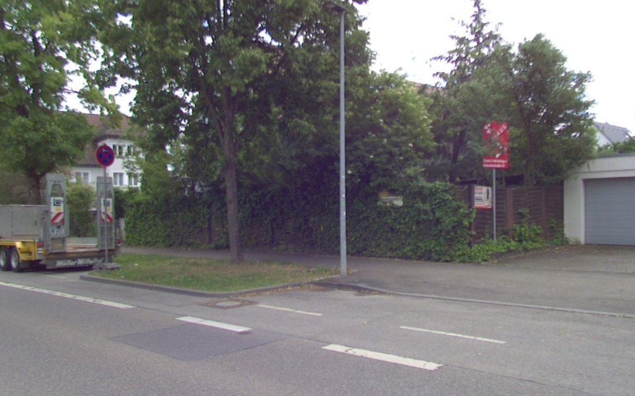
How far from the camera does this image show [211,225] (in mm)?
21307

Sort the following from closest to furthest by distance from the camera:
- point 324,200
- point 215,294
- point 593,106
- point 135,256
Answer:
point 215,294, point 593,106, point 324,200, point 135,256

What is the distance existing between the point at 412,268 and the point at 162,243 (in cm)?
1401

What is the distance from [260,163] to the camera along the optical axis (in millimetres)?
16445

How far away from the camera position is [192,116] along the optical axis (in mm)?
15906

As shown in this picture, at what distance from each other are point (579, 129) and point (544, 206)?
95.4 inches

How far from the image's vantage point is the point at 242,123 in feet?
55.5

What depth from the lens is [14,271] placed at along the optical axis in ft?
53.3

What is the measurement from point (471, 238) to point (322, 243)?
5.17 m

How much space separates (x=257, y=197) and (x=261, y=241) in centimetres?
156

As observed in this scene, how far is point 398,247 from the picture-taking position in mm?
15031

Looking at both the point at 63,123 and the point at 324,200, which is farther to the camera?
the point at 63,123

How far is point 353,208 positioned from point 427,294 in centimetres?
640

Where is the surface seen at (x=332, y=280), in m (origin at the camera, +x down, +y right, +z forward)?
(1.75, 0.33, 11.63)

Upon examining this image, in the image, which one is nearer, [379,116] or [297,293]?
[297,293]

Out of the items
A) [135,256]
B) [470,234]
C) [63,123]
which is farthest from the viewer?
[63,123]

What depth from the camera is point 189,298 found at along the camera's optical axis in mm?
10167

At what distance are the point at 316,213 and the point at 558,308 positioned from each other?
9.77 metres

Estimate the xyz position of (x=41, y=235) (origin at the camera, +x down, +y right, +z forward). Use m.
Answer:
(1.26, -9.58, 18.78)

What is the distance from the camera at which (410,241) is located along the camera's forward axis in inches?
580

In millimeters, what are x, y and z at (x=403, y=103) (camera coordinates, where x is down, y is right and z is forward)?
(-2540, 2398, 15014)

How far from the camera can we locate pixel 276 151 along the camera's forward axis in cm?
1590

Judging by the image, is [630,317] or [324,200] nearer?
[630,317]
